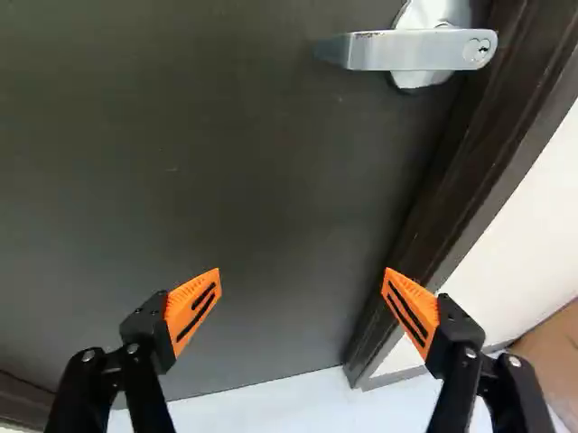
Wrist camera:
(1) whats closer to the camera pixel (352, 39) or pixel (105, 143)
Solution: Pixel (352, 39) is nearer the lens.
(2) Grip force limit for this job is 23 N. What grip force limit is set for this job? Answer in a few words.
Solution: 23 N
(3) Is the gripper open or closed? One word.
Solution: Open
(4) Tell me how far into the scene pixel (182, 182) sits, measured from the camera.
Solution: Roughly 26.3cm.
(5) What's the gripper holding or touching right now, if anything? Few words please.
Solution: Nothing, it's empty
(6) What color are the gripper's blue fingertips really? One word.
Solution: Orange
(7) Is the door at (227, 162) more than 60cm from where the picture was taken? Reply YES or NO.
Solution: NO
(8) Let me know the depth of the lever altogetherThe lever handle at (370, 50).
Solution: Depth: 15.6cm.
